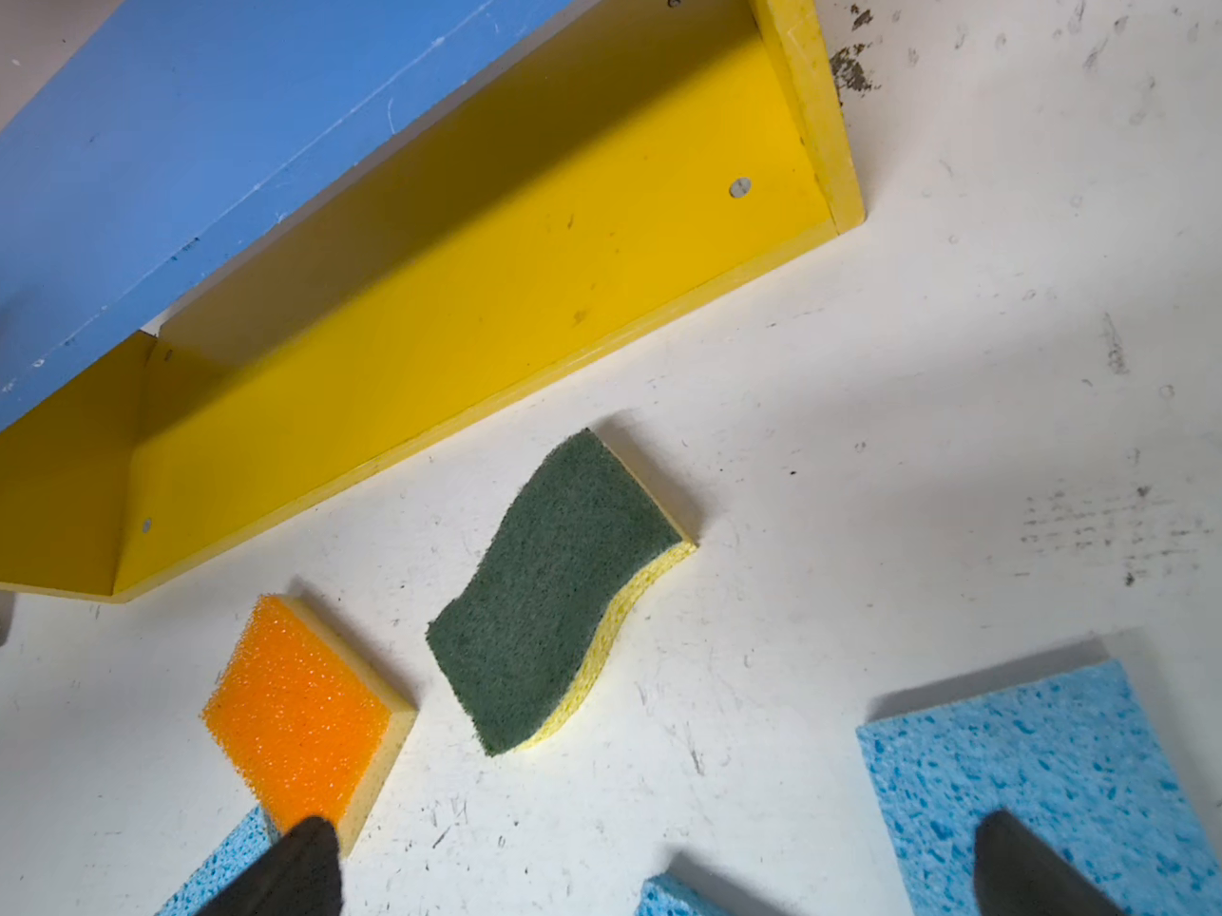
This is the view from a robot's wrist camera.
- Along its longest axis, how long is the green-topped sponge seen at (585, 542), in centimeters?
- About 10.9 centimeters.
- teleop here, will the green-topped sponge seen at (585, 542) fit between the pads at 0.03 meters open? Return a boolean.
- False
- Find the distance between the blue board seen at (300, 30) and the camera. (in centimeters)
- About 20.8 centimeters.
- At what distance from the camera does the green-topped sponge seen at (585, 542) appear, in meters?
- About 0.251 meters.
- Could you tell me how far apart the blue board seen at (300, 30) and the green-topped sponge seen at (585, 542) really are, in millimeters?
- About 187 millimeters.
